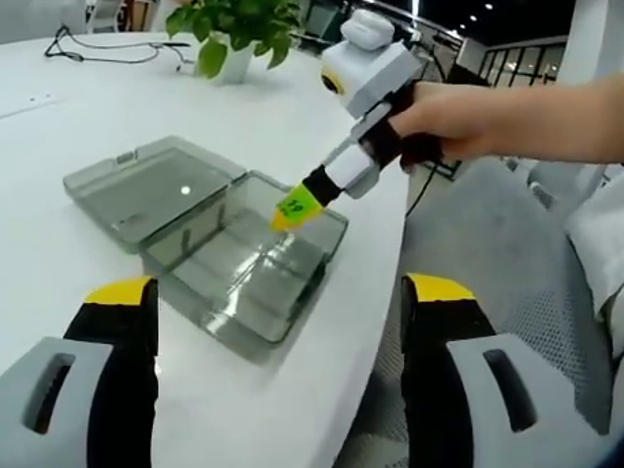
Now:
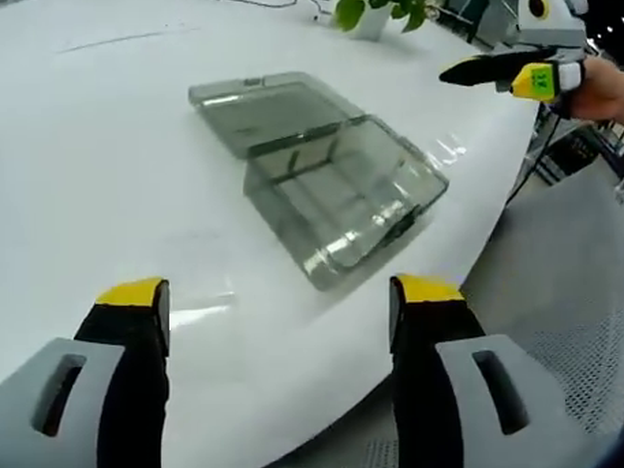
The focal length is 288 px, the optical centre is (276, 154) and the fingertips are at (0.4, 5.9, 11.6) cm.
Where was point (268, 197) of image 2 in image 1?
[172, 286]
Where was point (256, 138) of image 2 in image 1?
[143, 226]
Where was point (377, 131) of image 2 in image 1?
[263, 186]
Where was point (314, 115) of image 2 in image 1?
[198, 184]
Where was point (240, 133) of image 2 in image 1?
[126, 222]
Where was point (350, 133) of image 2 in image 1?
[236, 194]
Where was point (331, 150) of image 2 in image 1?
[220, 216]
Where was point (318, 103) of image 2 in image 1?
[198, 168]
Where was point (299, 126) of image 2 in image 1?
[187, 202]
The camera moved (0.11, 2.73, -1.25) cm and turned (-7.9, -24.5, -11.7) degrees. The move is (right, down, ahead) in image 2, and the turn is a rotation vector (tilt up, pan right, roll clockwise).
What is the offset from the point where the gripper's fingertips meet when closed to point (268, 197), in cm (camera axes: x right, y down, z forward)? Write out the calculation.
Same point in image 1: (172, 286)
Lens distortion: too large to triangulate
Depth ~ 20.6 cm
Right of the camera = (x - centre x) * depth / focal length = (268 - 276) * 20.6 / 288 = -0.6 cm
Down from the camera = (y - centre y) * depth / focal length = (197 - 154) * 20.6 / 288 = 3.1 cm
Offset = (right, down, depth) - fingertips = (-0.6, 3.1, 20.6) - (0.4, 5.9, 11.6) = (-1.0, -2.8, 9.0) cm
Between the fingers? no
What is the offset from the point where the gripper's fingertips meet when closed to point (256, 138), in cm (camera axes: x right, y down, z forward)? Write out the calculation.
Same point in image 1: (143, 226)
Lens distortion: too large to triangulate
Depth ~ 25.8 cm
Right of the camera = (x - centre x) * depth / focal length = (256 - 276) * 25.8 / 288 = -1.8 cm
Down from the camera = (y - centre y) * depth / focal length = (138 - 154) * 25.8 / 288 = -1.4 cm
Offset = (right, down, depth) - fingertips = (-1.8, -1.4, 25.8) - (0.4, 5.9, 11.6) = (-2.2, -7.3, 14.2) cm
Between the fingers? no
